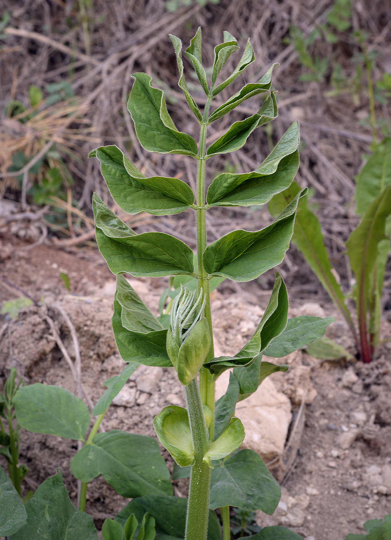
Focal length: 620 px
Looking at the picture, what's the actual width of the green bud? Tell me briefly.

The estimated width of the green bud is 1.6 cm.

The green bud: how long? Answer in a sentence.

The estimate for the length of the green bud is 3.7 cm.

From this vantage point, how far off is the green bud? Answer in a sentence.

The estimated depth of the green bud from the camera is 24.2 cm.

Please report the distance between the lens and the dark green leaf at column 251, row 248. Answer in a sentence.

From where the picture was taken, the dark green leaf at column 251, row 248 is about 26.2 cm away.

